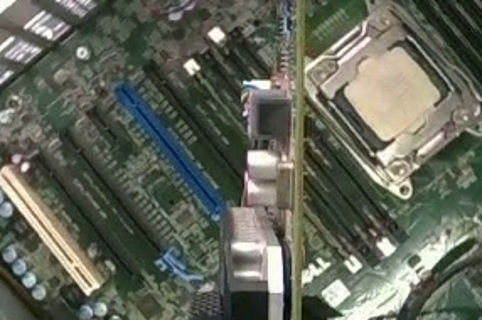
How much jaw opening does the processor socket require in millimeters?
74 millimetres.
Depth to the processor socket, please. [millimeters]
371 millimetres.
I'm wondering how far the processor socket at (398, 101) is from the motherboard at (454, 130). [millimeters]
36 millimetres.
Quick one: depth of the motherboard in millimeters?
372 millimetres.
